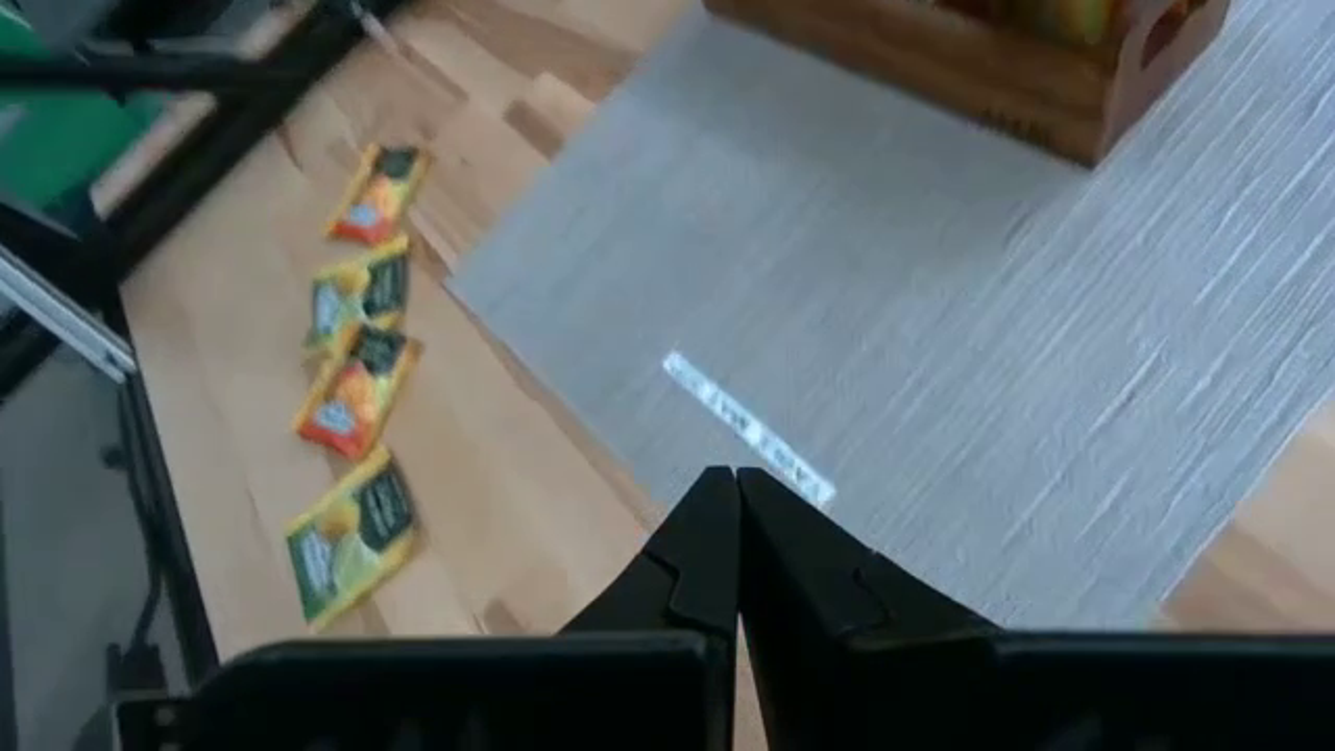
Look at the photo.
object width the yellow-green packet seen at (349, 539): 0.078 m.
